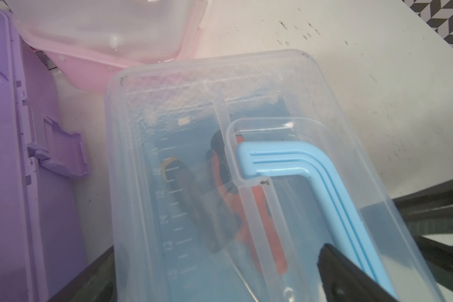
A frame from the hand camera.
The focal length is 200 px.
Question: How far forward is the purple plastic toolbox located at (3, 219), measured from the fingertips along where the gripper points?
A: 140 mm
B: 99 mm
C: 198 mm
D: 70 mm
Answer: D

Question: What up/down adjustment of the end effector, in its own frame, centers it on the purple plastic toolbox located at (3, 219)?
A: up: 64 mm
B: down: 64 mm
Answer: B

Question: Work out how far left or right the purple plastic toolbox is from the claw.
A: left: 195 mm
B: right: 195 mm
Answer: A

